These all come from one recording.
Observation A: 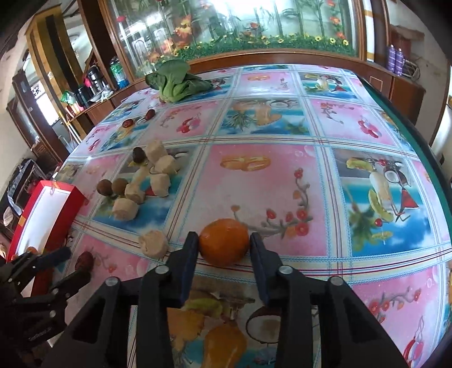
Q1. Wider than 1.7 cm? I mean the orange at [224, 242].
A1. yep

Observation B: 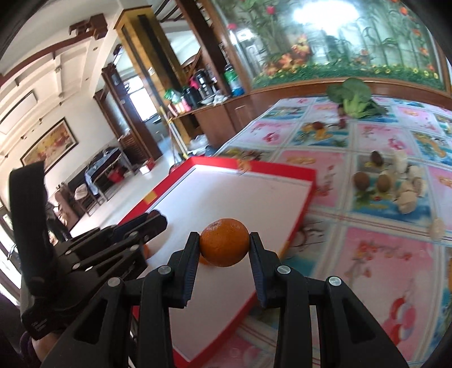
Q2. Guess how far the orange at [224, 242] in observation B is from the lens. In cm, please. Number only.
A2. 10

